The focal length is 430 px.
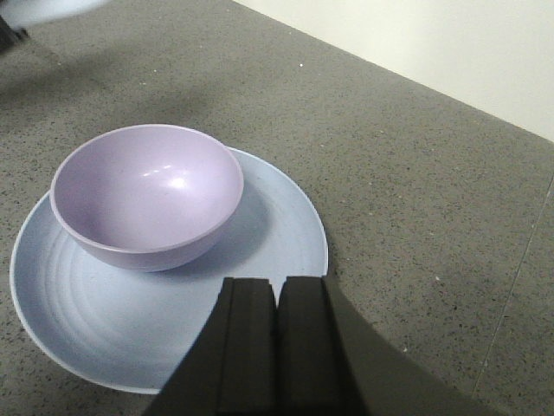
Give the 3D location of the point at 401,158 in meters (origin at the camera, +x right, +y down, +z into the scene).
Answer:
(0.135, -0.039, 0.470)

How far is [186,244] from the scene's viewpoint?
0.281 m

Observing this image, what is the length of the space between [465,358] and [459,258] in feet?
0.307

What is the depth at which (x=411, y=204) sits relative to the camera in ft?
1.376

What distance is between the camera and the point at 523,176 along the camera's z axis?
478mm

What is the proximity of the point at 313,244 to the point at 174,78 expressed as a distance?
0.294 metres

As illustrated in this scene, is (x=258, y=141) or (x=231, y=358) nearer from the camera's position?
(x=231, y=358)

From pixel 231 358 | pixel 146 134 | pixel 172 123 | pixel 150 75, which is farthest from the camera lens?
pixel 150 75

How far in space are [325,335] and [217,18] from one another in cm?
63.9

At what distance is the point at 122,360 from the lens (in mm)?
269

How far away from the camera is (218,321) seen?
9.2 cm

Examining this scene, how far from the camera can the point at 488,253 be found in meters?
0.388

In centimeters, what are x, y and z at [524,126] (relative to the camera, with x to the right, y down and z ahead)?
(30.6, -8.4, 53.8)

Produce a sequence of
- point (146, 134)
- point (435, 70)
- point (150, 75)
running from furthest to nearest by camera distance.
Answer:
point (435, 70)
point (150, 75)
point (146, 134)

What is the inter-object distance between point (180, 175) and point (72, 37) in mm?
301

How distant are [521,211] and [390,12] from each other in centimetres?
30.0

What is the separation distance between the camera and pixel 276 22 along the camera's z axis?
2.186 ft

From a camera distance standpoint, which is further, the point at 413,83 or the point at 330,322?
the point at 413,83

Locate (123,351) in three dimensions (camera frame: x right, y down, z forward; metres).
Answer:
(-0.098, 0.100, 0.275)

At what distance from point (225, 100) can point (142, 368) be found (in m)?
0.320

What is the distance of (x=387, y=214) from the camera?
1.327 ft

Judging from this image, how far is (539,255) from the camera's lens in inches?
15.61
